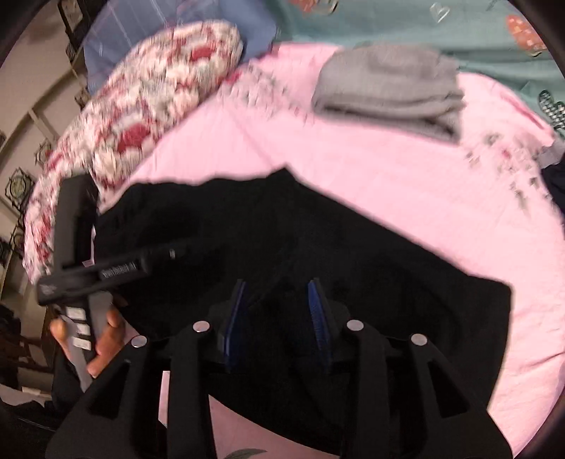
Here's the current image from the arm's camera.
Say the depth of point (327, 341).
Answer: Maybe 73 mm.
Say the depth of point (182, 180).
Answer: Maybe 320 mm.
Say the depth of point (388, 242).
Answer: Maybe 187 mm.
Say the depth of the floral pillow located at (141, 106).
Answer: Maybe 348 mm.
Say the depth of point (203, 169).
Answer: Maybe 322 mm.
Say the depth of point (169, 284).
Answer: Maybe 213 mm.
